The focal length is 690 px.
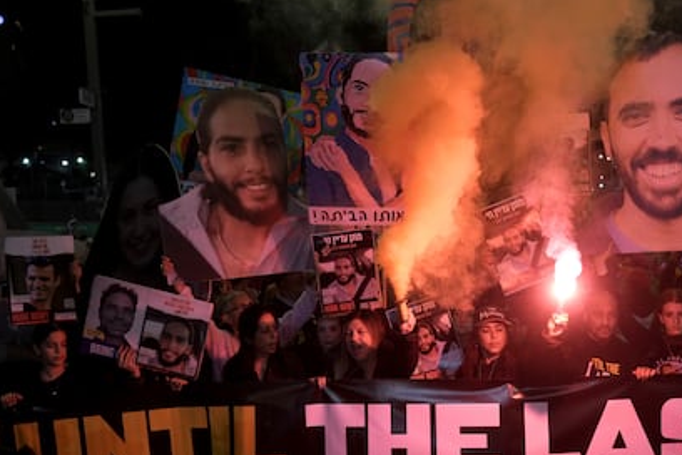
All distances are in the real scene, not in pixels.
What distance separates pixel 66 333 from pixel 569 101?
394 centimetres

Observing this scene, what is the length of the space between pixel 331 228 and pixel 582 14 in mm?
2418

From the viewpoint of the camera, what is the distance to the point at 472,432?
3.85 m

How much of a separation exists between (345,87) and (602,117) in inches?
75.1

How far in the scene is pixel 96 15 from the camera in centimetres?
905

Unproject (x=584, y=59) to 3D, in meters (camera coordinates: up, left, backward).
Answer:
(1.23, -1.79, -5.02)

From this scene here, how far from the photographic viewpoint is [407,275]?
16.9ft

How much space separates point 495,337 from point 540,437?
2.62ft

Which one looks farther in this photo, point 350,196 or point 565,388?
point 350,196

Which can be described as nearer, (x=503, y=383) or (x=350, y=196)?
(x=503, y=383)

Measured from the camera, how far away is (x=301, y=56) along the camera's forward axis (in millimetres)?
5173

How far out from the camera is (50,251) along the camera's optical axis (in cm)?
491

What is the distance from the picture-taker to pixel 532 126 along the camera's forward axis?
5.25 m

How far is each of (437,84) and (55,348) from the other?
3.19 m

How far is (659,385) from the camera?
3.75 m

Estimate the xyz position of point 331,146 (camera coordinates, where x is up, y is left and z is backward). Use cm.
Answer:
(60, 6, -520)

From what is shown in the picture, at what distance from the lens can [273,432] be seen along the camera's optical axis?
3.97 m

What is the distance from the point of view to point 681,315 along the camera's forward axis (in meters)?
4.35

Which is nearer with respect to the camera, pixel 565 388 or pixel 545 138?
pixel 565 388

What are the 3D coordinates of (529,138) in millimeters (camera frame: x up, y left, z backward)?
(686, -1445, -5247)

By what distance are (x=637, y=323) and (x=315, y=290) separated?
254 cm
